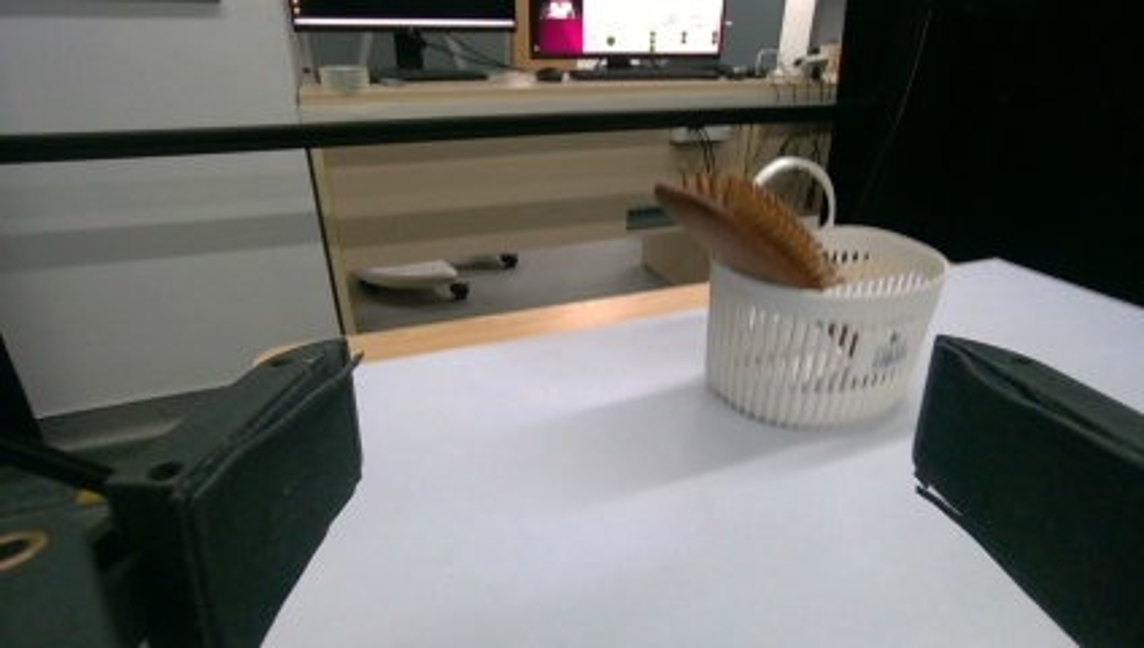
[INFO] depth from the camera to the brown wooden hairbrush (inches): 12
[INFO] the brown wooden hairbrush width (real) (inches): 2
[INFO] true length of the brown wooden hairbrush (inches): 4
